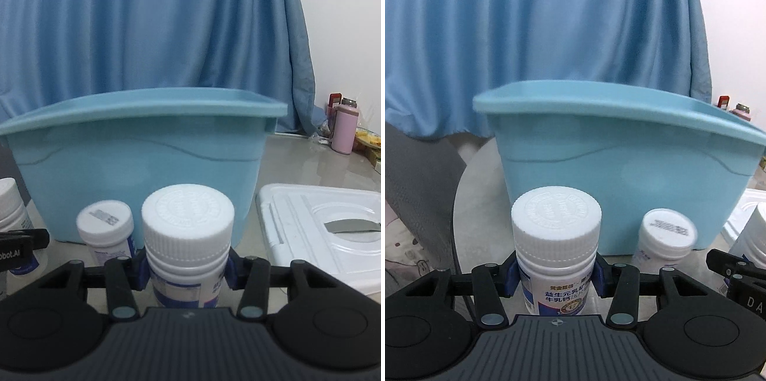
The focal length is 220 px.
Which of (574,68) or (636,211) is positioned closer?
(636,211)

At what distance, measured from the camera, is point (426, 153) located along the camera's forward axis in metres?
0.610

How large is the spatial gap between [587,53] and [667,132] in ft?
1.977

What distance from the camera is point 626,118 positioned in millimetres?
141

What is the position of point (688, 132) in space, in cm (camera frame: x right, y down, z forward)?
(9.1, -4.7, 15.6)

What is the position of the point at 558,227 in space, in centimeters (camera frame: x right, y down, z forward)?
(-0.7, 1.6, 9.6)

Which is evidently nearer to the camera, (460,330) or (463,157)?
(460,330)

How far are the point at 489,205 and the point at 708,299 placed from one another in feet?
1.033

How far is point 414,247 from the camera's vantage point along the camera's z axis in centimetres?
66.8

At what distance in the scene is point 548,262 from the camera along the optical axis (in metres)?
0.097

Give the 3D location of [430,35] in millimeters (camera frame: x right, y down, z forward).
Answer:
(-490, -564, 503)

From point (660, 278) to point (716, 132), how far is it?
126mm

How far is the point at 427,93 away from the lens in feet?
1.904

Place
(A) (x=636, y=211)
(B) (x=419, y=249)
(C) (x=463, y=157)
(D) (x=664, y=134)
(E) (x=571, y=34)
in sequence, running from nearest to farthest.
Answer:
(D) (x=664, y=134), (A) (x=636, y=211), (E) (x=571, y=34), (B) (x=419, y=249), (C) (x=463, y=157)

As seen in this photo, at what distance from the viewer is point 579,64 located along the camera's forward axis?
0.631 metres

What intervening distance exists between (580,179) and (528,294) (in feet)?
0.325

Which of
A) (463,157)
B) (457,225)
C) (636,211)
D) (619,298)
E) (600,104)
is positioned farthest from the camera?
(463,157)

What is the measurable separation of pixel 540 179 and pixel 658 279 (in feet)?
0.394

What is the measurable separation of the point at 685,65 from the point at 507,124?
2.678 feet

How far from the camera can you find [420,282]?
70 mm

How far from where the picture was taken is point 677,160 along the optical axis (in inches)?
6.83

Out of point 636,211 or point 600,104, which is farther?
point 636,211

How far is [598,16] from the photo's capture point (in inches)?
21.70
